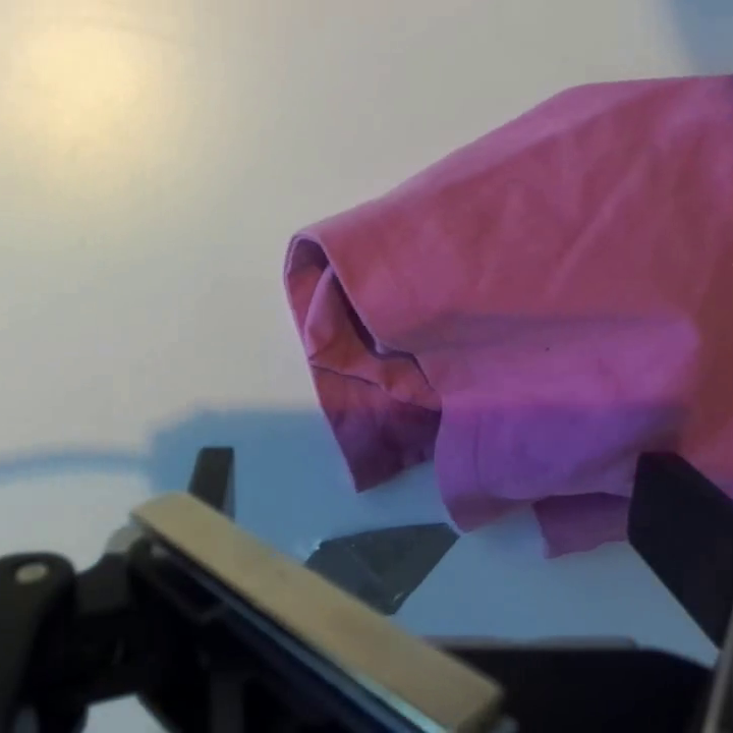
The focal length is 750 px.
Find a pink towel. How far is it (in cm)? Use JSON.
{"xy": [543, 303], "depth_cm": 25.3}
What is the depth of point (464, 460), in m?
0.280
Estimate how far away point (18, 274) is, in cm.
28.4
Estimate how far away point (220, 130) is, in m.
0.282
